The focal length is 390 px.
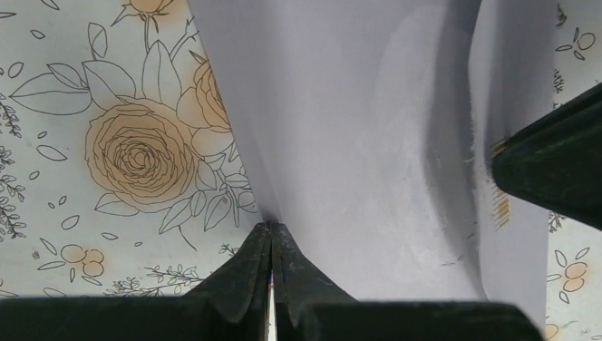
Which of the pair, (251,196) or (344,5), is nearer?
(344,5)

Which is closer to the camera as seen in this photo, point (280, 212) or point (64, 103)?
point (64, 103)

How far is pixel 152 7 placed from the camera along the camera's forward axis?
11.6 cm

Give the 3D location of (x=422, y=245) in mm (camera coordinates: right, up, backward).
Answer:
(48, -30, -159)

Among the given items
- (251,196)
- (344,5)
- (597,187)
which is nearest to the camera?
(597,187)

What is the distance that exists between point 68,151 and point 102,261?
4.7cm

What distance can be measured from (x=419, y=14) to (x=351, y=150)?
0.048 meters

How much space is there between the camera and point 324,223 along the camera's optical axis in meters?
0.151

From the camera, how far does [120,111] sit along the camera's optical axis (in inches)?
5.00

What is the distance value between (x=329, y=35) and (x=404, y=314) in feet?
0.350

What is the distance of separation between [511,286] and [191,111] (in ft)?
0.500

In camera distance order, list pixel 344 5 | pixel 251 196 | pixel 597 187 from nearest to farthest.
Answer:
pixel 597 187, pixel 344 5, pixel 251 196

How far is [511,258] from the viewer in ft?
0.545

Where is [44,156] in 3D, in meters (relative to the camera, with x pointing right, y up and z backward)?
(-0.090, 0.005, -0.130)

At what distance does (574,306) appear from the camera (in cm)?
18.5

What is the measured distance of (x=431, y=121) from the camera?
0.139 meters

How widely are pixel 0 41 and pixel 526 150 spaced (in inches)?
6.22

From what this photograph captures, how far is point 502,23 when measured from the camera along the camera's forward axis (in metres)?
0.129

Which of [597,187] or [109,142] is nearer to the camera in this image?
[597,187]

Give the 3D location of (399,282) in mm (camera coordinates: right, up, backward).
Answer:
(41, -47, -166)

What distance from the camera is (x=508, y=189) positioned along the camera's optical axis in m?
0.120

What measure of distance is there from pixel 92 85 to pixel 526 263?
7.18 inches

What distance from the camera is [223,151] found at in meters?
0.137
